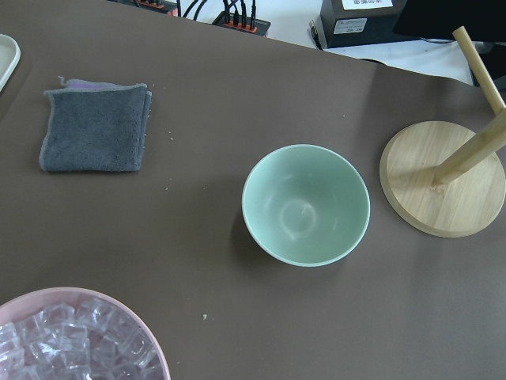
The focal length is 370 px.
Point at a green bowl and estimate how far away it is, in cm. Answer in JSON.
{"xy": [306, 206], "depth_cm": 43.2}
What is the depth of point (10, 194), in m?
0.449
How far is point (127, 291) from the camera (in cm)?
41.0
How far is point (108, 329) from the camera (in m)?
0.330
